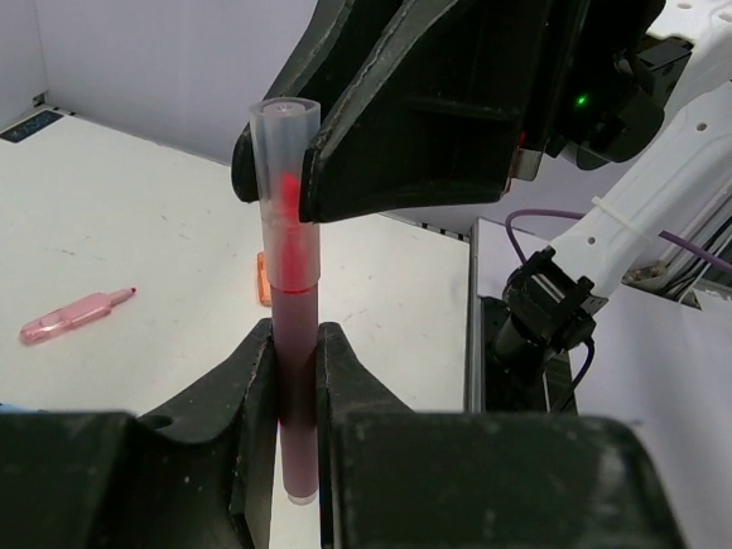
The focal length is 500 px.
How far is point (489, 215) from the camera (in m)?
0.786
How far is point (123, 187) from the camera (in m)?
0.666
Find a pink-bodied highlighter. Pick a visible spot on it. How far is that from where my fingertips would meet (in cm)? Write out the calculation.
Where the fingertips would meet: at (300, 333), depth ≈ 14.9 cm
Pink-bodied highlighter: at (94, 307), depth ≈ 49.8 cm
Forward = object depth - fingertip depth = 49.8 - 14.9 = 34.9 cm
Right of the fingertips ≈ -22.2 cm
Down from the fingertips ≈ 1.4 cm
Straight-line distance = √(forward² + right² + down²) = √(34.9² + (-22.2)² + 1.4²) = 41.4 cm
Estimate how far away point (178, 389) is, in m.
0.461
